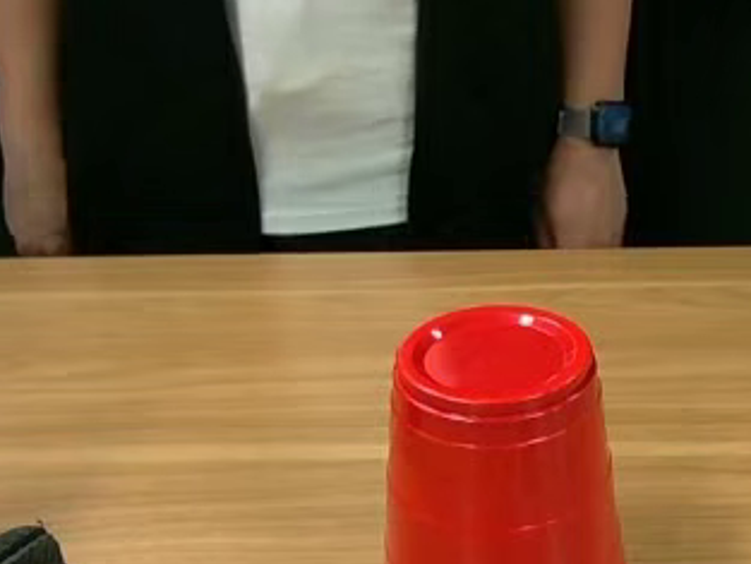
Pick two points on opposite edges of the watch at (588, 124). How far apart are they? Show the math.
True size ≈ 5.1 cm
Endpoints: (560, 124), (629, 124)
Size in the image = 629 - 560 = 69 px
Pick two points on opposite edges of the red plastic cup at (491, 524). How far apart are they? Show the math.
True size ≈ 7.2 cm
Endpoints: (387, 524), (617, 524)
Size in the image = 617 - 387 = 230 px
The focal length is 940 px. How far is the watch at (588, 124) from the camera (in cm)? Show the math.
Depth = focal length * true size / size in the image = 940 * 5.1 / 69 = 69.5 cm
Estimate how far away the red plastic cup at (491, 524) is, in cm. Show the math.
Depth = focal length * true size / size in the image = 940 * 7.2 / 230 = 29.4 cm
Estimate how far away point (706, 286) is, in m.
0.582
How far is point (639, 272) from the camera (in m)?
0.605
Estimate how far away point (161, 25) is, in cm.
66.7
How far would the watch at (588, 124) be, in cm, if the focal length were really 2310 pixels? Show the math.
Depth = focal length * true size / size in the image = 2310 * 5.1 / 69 = 170.7 cm
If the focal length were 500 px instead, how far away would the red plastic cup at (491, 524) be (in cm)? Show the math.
Depth = focal length * true size / size in the image = 500 * 7.2 / 230 = 15.7 cm
